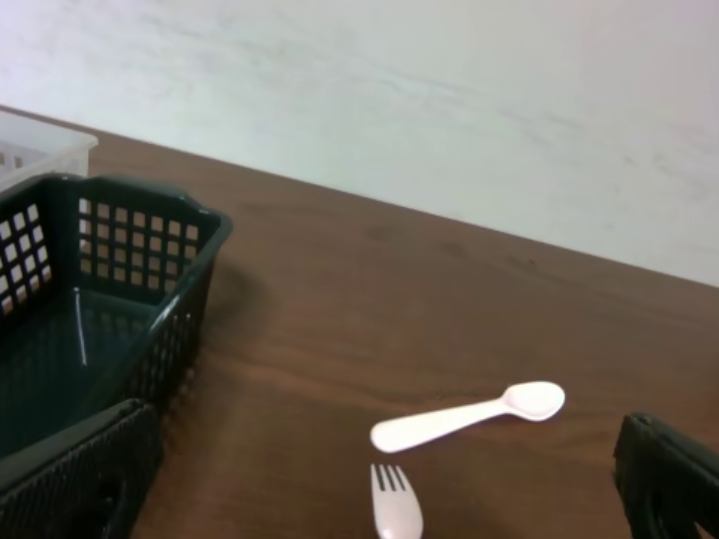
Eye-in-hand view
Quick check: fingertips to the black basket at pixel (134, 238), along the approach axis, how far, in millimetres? It's 234 millimetres.
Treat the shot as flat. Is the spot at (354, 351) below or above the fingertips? The spot at (354, 351) appears above the fingertips in the shot.
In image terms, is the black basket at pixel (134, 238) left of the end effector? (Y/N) Y.
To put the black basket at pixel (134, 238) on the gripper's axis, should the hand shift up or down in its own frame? You'd move down.
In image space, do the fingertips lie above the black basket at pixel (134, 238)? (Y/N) N.
